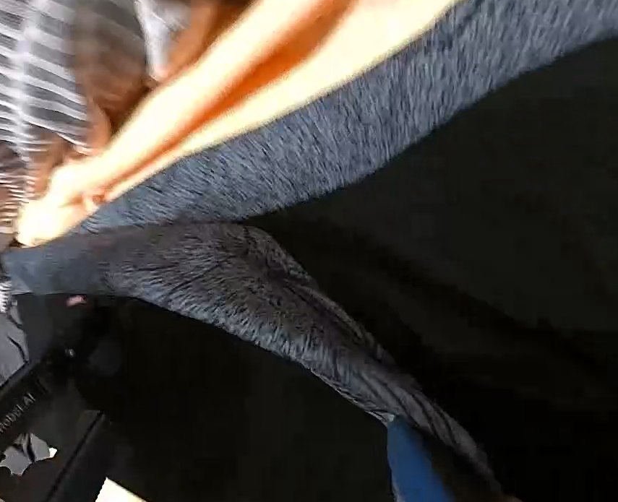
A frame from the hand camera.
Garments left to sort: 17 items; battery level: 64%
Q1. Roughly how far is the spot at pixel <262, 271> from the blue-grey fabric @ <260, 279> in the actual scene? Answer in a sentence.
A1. The straight-line distance between the spot at pixel <262, 271> and the blue-grey fabric @ <260, 279> is 3mm.

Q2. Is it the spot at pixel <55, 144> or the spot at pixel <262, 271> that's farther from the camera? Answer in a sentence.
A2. Between the spot at pixel <55, 144> and the spot at pixel <262, 271>, the one lying at greater depth is the spot at pixel <55, 144>.

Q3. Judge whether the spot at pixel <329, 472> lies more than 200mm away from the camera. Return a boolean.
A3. False

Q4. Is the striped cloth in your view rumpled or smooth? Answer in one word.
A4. Rumpled

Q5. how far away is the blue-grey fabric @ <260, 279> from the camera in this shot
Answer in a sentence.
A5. The z-distance from the camera to the blue-grey fabric @ <260, 279> is 147mm.

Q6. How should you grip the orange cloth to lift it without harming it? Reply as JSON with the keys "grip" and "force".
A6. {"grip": "pinch a fold of the cloth between the fingers", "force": "gentle"}

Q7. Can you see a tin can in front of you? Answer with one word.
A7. No

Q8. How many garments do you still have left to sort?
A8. 17 items

